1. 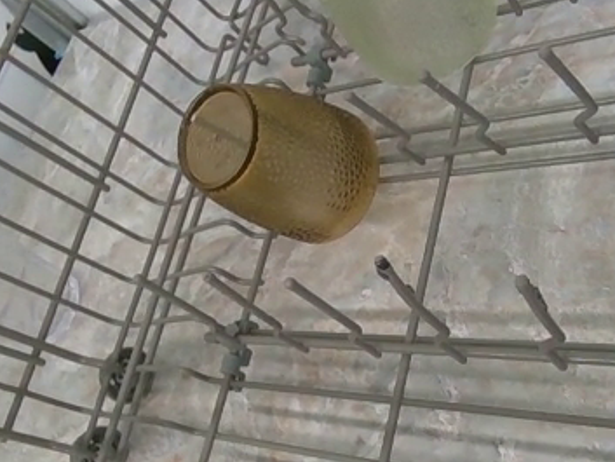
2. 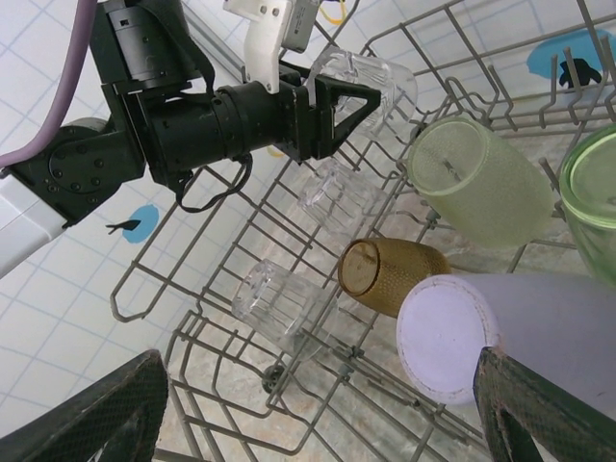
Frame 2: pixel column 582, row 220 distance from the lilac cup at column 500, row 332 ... 8 cm
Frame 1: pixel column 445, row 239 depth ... 36 cm
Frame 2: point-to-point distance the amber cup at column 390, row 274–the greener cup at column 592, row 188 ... 14 cm
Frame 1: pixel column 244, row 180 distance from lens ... 31 cm
